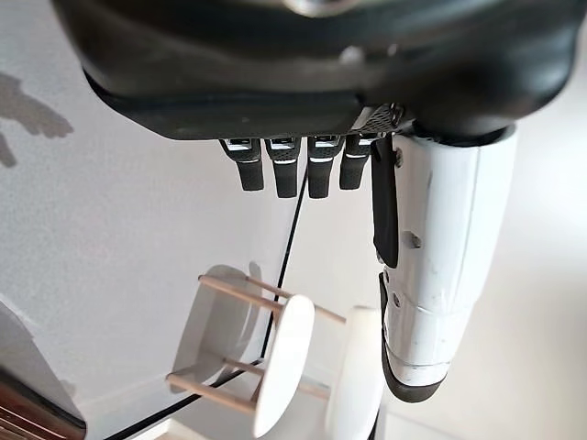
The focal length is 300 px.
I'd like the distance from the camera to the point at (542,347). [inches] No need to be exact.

49 inches

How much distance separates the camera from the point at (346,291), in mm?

1490 millimeters

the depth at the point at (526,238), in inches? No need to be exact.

49 inches

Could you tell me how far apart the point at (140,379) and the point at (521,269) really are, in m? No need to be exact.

1.48 meters

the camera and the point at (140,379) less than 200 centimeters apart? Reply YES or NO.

YES

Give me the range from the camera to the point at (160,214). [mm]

851 millimeters

